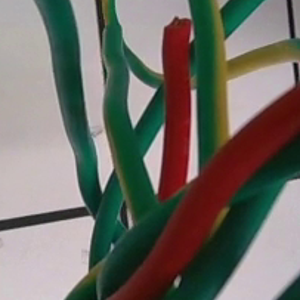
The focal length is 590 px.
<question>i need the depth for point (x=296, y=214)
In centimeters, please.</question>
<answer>27.9 cm</answer>
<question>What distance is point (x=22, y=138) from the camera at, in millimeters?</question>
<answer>211 mm</answer>
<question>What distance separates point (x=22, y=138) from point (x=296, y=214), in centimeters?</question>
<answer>13.7 cm</answer>
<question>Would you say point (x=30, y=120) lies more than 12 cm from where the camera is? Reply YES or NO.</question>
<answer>YES</answer>
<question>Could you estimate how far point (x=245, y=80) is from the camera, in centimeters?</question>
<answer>26.7 cm</answer>
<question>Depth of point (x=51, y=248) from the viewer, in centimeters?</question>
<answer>21.5 cm</answer>
